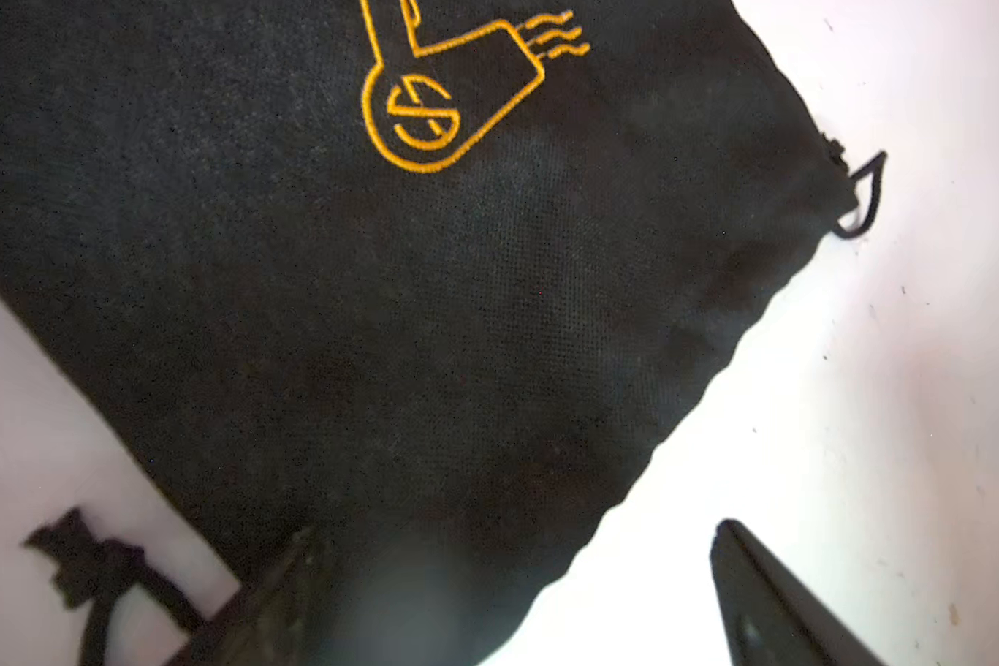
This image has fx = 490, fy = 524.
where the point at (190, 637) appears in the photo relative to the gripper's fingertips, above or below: Below.
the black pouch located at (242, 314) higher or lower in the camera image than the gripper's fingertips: Higher.
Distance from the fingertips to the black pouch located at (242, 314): 0.068 m.
